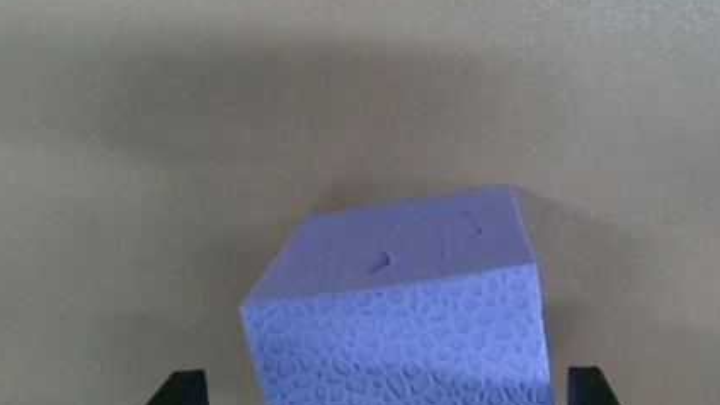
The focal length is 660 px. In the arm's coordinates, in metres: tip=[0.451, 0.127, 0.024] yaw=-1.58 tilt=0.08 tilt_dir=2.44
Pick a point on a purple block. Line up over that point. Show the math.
Purple block: at (404, 382)
Going straight down, the gripper lands at: (388, 385)
Error right in the picture ≈ 0.007 m
Error up in the picture ≈ 0.018 m
Picture right, in the arm's axes = (cos(yaw), sin(yaw)) = (cos(-1.58), sin(-1.58)) = (-0.009, -1.000)
Picture up, in the arm's axes = (-sin(yaw), cos(yaw)) = (1.000, -0.009)
Move = error right * picture right + error up * picture up = 0.007 * (-0.009, -1.000) + 0.018 * (1.000, -0.009) = (0.018, -0.007) m
Goal = tip + move = (0.451, 0.127) + (0.018, -0.007) = (0.469, 0.120) m
Distance to move = sqrt(0.018^2 + (-0.007)^2) = 0.019 m
Lined up to begin with (within 0.02 m)? 0.019 < 0.02, so yes
